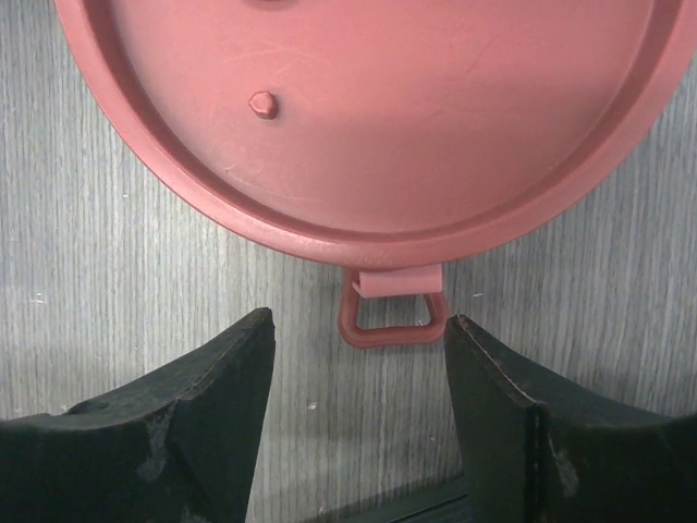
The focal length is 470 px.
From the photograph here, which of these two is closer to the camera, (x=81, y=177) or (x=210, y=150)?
(x=210, y=150)

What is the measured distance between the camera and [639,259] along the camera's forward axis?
17.7 centimetres

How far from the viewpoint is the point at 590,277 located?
17.9 centimetres

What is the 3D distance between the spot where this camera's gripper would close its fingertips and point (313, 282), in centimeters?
3.8

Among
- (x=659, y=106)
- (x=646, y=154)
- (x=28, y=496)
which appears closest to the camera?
(x=28, y=496)

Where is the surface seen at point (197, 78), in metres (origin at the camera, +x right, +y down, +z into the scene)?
(-0.036, -0.043, 0.114)

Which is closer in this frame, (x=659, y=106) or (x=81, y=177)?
(x=659, y=106)

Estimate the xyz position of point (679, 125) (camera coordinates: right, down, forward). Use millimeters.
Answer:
(124, -51, 171)

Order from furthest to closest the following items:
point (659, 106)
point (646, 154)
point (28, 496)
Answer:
point (646, 154) > point (659, 106) > point (28, 496)

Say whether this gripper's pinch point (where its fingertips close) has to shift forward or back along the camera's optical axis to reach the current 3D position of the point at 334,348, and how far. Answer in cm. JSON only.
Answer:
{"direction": "forward", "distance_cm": 3.5}

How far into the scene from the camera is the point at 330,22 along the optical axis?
0.112 m

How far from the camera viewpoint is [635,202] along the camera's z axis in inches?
6.89

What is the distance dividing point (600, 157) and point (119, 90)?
0.357 feet

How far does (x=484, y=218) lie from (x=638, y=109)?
0.136 feet

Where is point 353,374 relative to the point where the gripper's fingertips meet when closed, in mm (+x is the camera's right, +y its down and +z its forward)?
(-1, 25, 36)

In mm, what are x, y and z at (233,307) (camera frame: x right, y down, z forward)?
(-44, 18, 184)

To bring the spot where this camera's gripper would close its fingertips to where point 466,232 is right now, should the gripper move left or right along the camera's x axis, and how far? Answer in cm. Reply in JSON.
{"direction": "right", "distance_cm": 2.4}

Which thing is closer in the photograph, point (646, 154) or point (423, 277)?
point (423, 277)

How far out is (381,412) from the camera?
0.187 m

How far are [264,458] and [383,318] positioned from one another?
7.5 centimetres

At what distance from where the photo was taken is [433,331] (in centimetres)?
16.6

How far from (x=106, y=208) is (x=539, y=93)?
0.509 ft

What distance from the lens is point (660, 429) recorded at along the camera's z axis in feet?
0.141

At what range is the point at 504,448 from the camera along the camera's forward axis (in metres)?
0.083

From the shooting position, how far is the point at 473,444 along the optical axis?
10.7 centimetres

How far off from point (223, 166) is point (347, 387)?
4.18 inches

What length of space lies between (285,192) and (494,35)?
6.2cm
